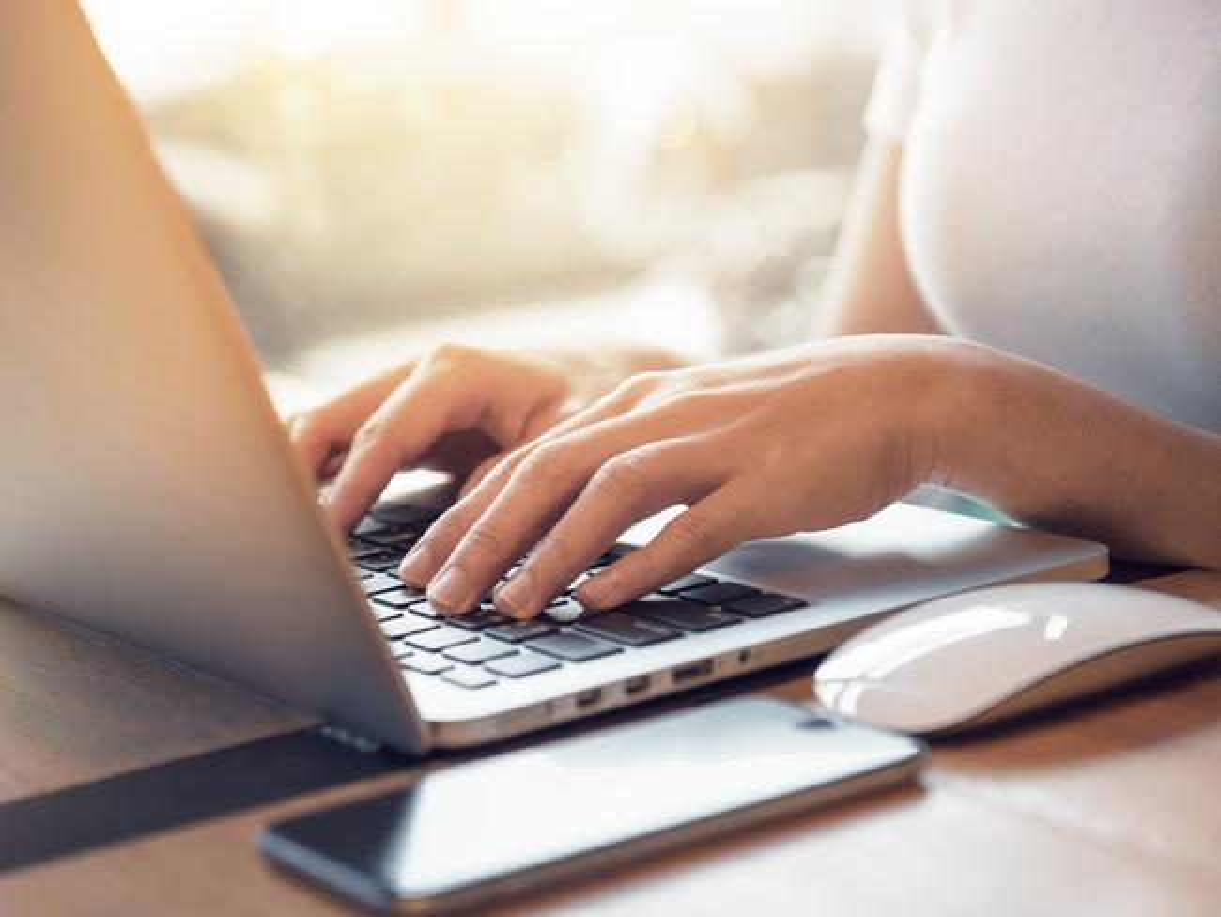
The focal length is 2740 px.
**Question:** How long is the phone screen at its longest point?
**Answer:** 12.5 centimeters

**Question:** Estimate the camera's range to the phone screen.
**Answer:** 52.3 centimeters

